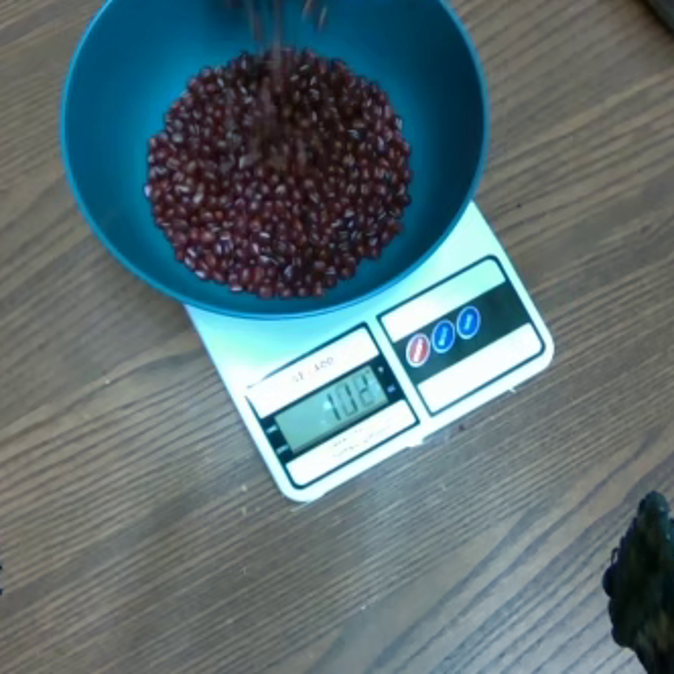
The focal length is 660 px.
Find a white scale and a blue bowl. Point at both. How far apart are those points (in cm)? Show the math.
White scale: at (356, 378), depth ~ 31.8 cm
Blue bowl: at (165, 31), depth ~ 29.7 cm
Gap in the image plane ~ 18.1 cm
Depth gap = 31.8 - 29.7 = 2.1 cm
Straight-line distance = sqrt(gap in the image plane**2 + depth gap**2) = sqrt(18.1**2 + 2.1**2) = 18.2 cm
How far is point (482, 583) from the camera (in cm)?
31.6
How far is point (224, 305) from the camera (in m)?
0.282
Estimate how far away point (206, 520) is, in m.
0.322
